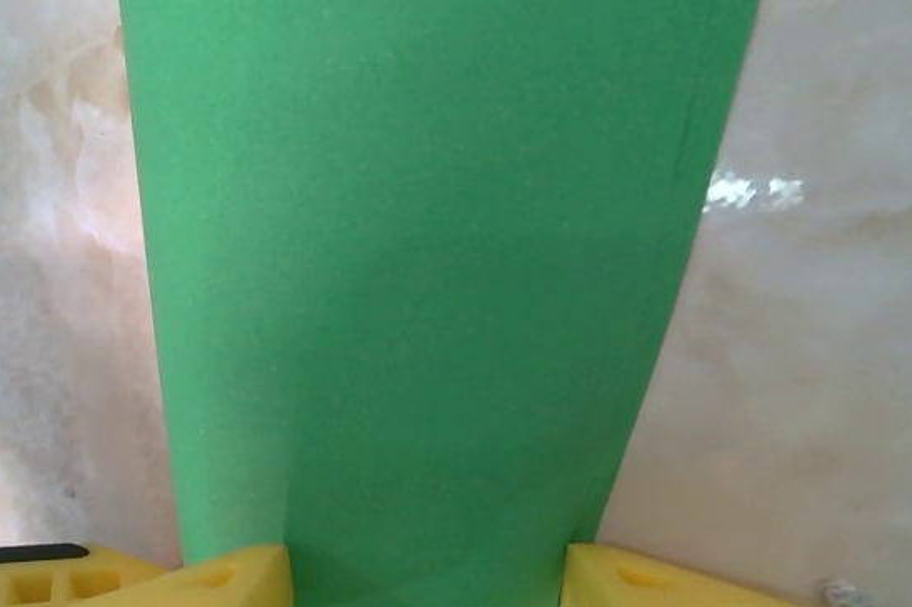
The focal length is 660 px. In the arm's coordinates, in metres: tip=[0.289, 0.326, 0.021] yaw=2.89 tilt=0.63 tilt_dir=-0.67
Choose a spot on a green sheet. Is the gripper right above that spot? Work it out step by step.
Green sheet: pixel (425, 140)
Spot straight below the gripper: (457, 549)
Offset right in the image ≈ -0.002 m
Offset up in the image ≈ 0.060 m
Image right, in the arm's axes = (cos(yaw), sin(yaw)) = (cos(2.89), sin(2.89)) = (-0.969, 0.249)
Image up, in the arm's axes = (-sin(yaw), cos(yaw)) = (-0.249, -0.969)
Move = offset right × image right + offset up × image up = -0.002 × (-0.969, 0.249) + 0.060 × (-0.249, -0.969) = (-0.013, -0.059) m
New position = tip + move = (0.289, 0.326) + (-0.013, -0.059) = (0.276, 0.267) m
Length of the move = √((-0.013)² + (-0.059)²) = 0.060 m
Lined up (within 0.02 m)? 0.060 ≥ 0.02, so no
